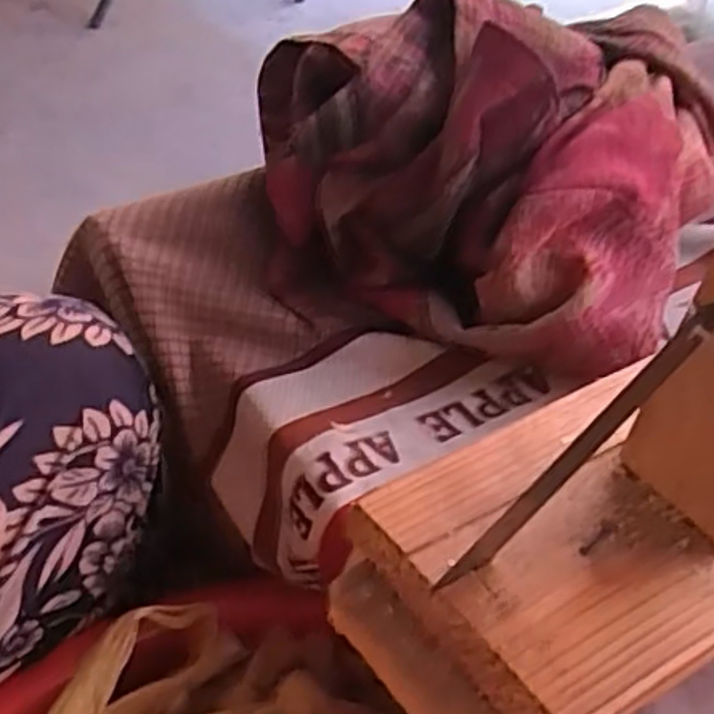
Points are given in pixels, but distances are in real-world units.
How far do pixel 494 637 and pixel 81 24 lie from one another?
147.3cm

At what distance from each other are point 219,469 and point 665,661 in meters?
0.186

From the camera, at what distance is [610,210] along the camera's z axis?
0.352 meters

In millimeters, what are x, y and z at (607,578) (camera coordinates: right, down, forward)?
(69, 61, 252)

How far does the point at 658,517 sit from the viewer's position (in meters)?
0.268

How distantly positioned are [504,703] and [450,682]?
16 mm

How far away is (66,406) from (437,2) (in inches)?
8.92

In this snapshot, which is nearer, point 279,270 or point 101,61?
point 279,270

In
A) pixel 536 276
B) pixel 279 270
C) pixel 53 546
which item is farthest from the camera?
pixel 279 270

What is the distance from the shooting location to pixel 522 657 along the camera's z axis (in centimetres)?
23.1

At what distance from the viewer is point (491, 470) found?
0.274m

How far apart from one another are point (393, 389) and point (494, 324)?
0.046 m

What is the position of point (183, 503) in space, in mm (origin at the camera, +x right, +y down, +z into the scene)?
(-83, 70, 429)

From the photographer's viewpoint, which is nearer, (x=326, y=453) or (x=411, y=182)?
(x=326, y=453)

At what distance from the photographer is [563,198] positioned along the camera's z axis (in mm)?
343

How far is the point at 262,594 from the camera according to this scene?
38.8 cm

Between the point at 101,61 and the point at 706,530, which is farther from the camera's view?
the point at 101,61

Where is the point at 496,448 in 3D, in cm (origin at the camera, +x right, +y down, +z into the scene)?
(4.3, 2.8, 27.9)

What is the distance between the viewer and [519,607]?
0.791 feet

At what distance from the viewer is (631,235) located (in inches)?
14.07

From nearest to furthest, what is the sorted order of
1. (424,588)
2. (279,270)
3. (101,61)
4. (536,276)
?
1. (424,588)
2. (536,276)
3. (279,270)
4. (101,61)

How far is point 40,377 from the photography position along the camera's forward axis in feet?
1.009

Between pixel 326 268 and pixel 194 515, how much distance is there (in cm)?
14.3
